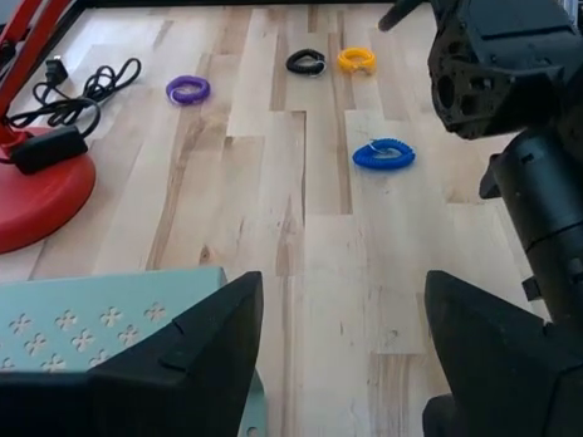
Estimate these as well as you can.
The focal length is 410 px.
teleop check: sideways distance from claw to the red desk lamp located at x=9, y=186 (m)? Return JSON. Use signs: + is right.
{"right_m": -0.282}

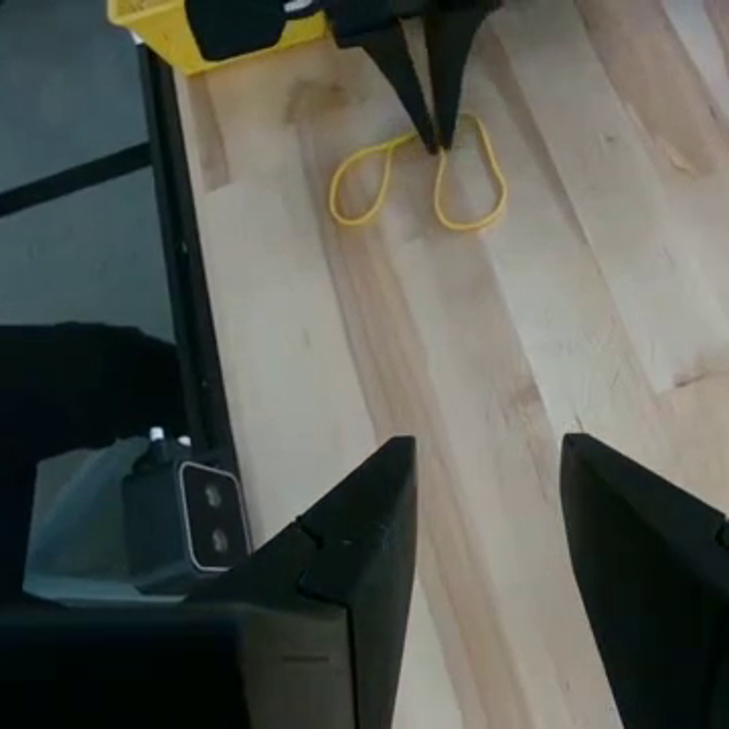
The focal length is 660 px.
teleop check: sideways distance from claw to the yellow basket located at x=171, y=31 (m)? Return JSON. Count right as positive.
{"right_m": -0.156}

